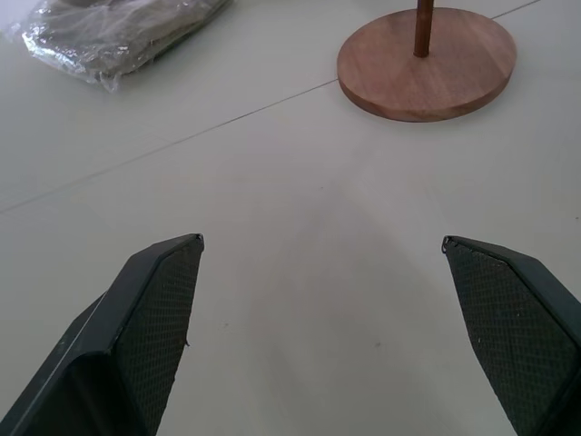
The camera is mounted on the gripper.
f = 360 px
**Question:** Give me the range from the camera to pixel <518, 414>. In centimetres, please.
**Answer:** 7.0 cm

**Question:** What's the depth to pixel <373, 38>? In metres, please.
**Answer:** 0.315 m

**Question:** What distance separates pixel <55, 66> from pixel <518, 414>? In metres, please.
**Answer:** 0.481 m

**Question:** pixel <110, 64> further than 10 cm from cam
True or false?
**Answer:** True

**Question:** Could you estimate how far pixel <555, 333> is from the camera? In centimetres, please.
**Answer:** 6.1 cm

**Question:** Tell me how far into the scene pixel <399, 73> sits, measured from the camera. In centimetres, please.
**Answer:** 28.6 cm

